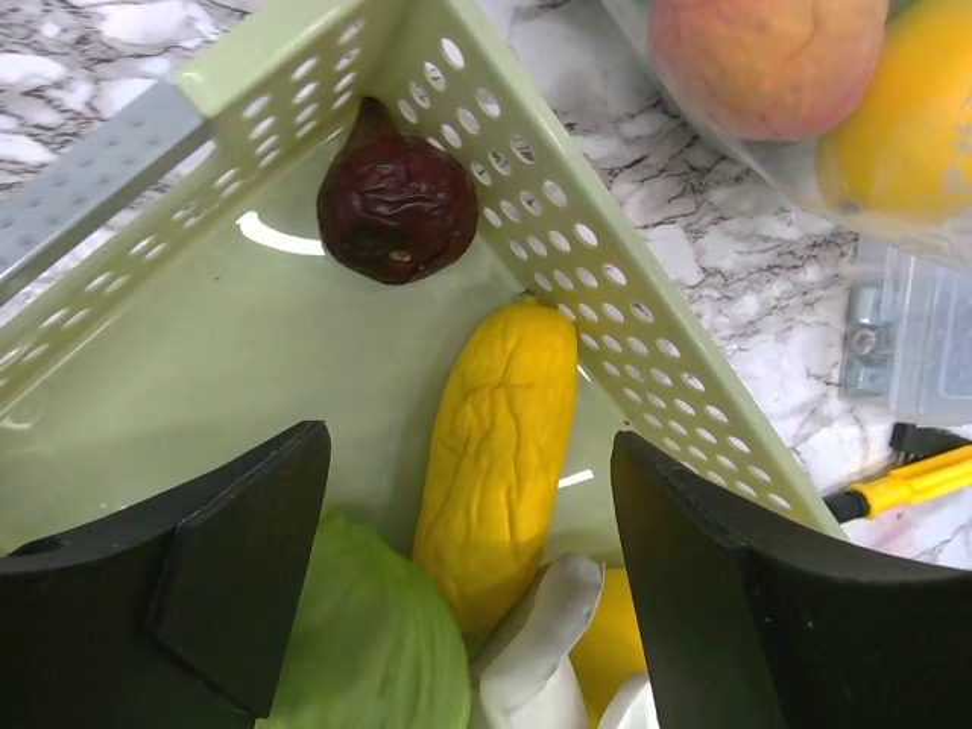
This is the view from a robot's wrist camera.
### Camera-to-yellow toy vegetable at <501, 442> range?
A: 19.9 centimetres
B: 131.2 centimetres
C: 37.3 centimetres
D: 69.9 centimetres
A

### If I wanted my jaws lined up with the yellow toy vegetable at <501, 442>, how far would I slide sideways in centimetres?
Right by 1.0 centimetres

